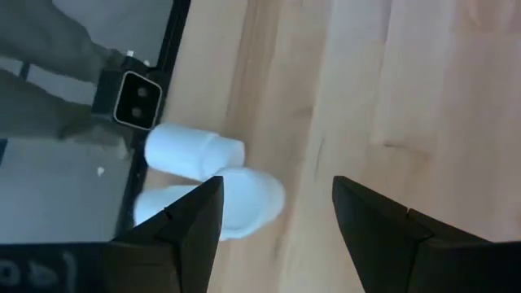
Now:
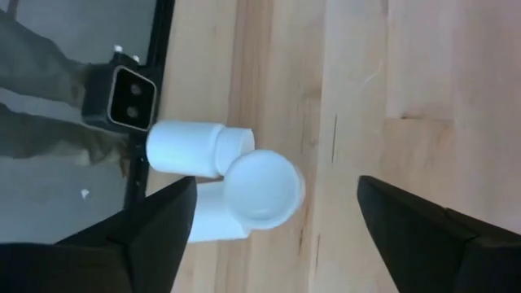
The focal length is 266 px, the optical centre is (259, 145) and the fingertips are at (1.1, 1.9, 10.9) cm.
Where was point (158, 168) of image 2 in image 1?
[153, 165]
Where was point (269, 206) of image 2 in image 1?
[238, 218]
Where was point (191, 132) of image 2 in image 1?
[186, 138]
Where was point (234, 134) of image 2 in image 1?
[225, 145]
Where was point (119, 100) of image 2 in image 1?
[125, 102]
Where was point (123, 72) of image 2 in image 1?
[131, 77]
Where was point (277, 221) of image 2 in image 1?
[243, 232]
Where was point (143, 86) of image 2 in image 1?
[150, 89]
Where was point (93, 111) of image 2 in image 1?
[100, 110]
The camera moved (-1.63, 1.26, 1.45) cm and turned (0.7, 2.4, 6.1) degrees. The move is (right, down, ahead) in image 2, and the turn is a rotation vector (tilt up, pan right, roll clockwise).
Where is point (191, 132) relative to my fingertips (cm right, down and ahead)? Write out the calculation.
Same point in image 1: (186, 138)
Lens distortion: small
Without the rotation = (186, 138) rotated by (-0.7, -2.4, -6.1) degrees = (174, 150)
Shift in y = 150 - 132 = 18 px
Pixels from centre = 150 - 145 = 5 px
Depth = (focal length * move down - pixels from centre * move ahead) / shift = (266 * 1.26 - 5 * 1.45) / 18 = (335.16 - 7.25) / 18 = 327.91 / 18 = 18.2 cm
Right of the camera = (x - centre x) * depth / focal length = (191 - 259) * 18.2 / 266 = -4.7 cm
Down from the camera = (y - centre y) * depth / focal length = (132 - 145) * 18.2 / 266 = -0.9 cm
Offset = (right, down, depth) - fingertips = (-4.7, -0.9, 18.2) - (1.1, 1.9, 10.9) = (-5.8, -2.8, 7.3) cm
Would closing now pinch that exact spot? no
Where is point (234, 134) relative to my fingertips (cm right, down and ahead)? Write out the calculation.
Same point in image 1: (225, 145)
Lens distortion: small
Without the rotation = (225, 145) rotated by (-0.7, -2.4, -6.1) degrees = (214, 152)
Shift in x = 214 - 234 = -20 px
Pixels from centre = 214 - 259 = -45 px
Depth = (focal length * move right - pixels from centre * move ahead) / shift = (266 * (-1.63) - (-45) * 1.45) / (-20) = (-433.58 - (-65.25)) / (-20) = -368.33 / (-20) = 18.4 cm
Right of the camera = (x - centre x) * depth / focal length = (234 - 259) * 18.4 / 266 = -1.7 cm
Down from the camera = (y - centre y) * depth / focal length = (134 - 145) * 18.4 / 266 = -0.8 cm
Offset = (right, down, depth) - fingertips = (-1.7, -0.8, 18.4) - (1.1, 1.9, 10.9) = (-2.8, -2.7, 7.5) cm
Would closing now pinch that exact spot? no
